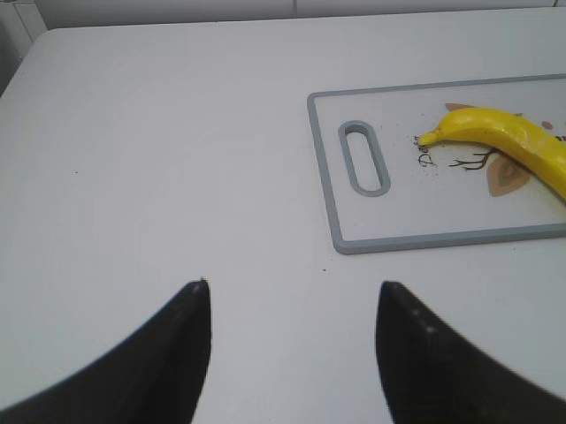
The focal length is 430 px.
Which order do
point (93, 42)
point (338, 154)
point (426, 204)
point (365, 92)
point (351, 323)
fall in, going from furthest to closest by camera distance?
point (93, 42), point (365, 92), point (338, 154), point (426, 204), point (351, 323)

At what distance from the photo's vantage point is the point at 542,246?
0.391 metres

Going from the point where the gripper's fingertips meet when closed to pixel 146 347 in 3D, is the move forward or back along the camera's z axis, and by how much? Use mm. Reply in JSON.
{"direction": "back", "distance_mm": 37}

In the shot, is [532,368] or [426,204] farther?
[426,204]

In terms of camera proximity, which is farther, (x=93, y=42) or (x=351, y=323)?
(x=93, y=42)

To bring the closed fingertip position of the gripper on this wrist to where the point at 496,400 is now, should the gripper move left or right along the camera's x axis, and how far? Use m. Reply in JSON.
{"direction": "right", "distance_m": 0.030}

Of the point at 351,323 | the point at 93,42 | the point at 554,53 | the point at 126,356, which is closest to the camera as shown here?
the point at 126,356

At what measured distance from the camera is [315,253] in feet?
1.284

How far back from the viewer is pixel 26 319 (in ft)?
1.174

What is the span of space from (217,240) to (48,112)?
29.4cm

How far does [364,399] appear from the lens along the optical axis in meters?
0.312

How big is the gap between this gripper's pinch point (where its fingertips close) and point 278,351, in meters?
0.232

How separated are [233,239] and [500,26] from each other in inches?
19.81

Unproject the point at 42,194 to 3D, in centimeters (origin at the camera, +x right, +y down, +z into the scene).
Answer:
(-24.5, -0.4, 44.4)

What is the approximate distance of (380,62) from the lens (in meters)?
0.575

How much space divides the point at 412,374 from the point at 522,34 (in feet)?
2.135

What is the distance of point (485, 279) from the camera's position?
14.60 inches

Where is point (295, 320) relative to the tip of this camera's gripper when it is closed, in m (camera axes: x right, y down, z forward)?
(0.007, 0.066, 0.232)

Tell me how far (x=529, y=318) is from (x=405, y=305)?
306mm

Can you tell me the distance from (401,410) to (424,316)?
22 millimetres

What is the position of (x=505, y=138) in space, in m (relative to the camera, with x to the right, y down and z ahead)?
(0.220, -0.061, 0.436)

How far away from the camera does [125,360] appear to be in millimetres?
79

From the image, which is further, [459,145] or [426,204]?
[459,145]

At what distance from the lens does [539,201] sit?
41.4cm

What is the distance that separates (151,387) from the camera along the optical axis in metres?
0.075

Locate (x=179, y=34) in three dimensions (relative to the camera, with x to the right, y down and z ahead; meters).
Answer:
(-0.152, -0.239, 0.634)

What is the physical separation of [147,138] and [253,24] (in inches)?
10.56
